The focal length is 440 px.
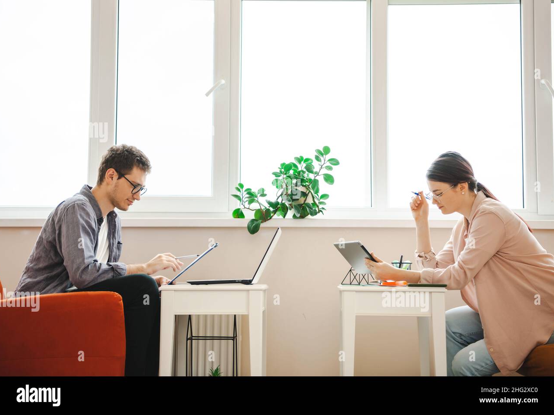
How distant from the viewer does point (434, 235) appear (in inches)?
93.9

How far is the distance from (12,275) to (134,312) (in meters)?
1.07

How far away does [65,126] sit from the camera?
2.57 m

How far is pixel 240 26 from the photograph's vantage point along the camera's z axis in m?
2.59

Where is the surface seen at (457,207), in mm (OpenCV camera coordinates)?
(778, 1, 1894)

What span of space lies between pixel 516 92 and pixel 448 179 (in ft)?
3.71

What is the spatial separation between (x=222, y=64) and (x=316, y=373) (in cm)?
180

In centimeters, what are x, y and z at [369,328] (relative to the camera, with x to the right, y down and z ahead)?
(49, 65, 234)

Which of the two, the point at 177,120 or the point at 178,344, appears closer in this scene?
the point at 178,344

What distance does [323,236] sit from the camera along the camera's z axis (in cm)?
237

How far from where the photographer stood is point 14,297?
1.58 meters

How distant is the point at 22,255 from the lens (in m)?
2.33

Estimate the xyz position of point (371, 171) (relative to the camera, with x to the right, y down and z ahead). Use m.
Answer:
(0.55, -0.21, 2.56)

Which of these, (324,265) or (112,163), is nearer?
(112,163)

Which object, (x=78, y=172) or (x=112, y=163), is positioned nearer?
(x=112, y=163)

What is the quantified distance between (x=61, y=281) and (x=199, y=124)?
1.19 m

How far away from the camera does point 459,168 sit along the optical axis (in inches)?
73.8

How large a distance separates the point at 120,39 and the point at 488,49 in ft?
7.12

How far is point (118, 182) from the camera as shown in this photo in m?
1.90

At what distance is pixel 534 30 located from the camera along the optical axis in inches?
101

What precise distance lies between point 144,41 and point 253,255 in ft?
4.64
